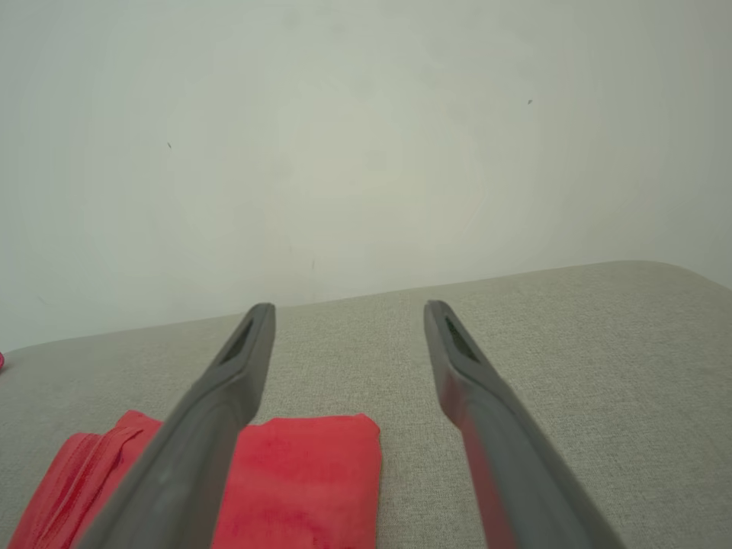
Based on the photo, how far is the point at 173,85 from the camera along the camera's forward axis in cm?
58.3

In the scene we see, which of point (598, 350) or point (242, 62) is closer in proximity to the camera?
point (598, 350)

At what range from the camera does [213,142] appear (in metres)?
0.606

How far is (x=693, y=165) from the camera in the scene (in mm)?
557

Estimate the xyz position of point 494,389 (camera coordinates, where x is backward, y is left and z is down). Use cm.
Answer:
(-7.7, -2.7, 2.4)

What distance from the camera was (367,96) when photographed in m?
0.567

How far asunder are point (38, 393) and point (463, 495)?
18.02 inches

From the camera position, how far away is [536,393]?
0.266 metres

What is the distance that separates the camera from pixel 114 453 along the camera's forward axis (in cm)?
22.7

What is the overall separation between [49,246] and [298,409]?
2.274ft

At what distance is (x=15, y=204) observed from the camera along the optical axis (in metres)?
0.667

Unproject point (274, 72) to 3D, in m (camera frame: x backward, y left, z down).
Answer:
(-0.566, 0.134, -0.297)

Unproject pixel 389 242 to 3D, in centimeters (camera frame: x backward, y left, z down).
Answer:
(-63.5, -4.0, -5.3)

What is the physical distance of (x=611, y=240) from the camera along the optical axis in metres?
0.603

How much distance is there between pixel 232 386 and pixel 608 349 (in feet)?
1.050

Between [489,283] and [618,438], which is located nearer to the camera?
[618,438]

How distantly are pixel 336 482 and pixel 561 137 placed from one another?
0.568 meters

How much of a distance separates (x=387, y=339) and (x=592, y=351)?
6.97 inches

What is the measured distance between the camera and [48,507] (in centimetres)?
20.0

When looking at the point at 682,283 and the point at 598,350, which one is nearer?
the point at 598,350

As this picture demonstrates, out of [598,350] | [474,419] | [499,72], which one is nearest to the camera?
[474,419]

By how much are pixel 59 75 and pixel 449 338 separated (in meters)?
0.784

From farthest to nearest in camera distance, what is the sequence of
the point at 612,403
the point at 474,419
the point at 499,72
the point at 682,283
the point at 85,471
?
1. the point at 499,72
2. the point at 682,283
3. the point at 612,403
4. the point at 85,471
5. the point at 474,419
